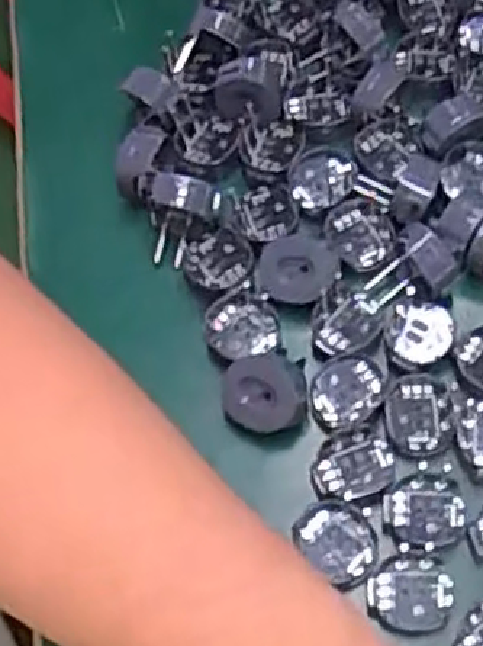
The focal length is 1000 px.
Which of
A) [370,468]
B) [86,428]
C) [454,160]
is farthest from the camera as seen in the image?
[454,160]

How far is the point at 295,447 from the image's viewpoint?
0.371m

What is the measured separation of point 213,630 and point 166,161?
0.190m

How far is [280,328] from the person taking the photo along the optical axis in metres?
0.374

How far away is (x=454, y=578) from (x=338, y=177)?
0.520 ft

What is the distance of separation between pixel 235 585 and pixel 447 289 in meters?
0.144

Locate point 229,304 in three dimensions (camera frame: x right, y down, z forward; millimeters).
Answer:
(-4, -7, 377)

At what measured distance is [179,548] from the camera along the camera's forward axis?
0.295 m

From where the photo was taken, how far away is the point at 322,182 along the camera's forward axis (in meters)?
0.393

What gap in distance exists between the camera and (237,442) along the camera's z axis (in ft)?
1.233

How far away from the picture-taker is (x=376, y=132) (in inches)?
15.70

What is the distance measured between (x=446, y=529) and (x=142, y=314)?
14.2 cm

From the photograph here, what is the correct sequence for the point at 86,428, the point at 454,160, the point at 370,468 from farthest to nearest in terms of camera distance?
the point at 454,160 → the point at 370,468 → the point at 86,428

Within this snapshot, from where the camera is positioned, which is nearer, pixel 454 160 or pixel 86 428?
pixel 86 428

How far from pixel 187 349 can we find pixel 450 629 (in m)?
0.139

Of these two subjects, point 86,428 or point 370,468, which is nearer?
point 86,428

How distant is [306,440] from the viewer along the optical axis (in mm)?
370

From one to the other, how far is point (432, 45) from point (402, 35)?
0.048 feet

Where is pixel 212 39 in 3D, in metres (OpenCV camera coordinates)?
(-0.012, -0.118, 0.416)

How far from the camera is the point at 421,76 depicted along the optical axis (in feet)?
1.346

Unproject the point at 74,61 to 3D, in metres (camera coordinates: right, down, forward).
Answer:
(-0.073, -0.116, 0.448)

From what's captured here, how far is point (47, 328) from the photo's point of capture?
343 mm
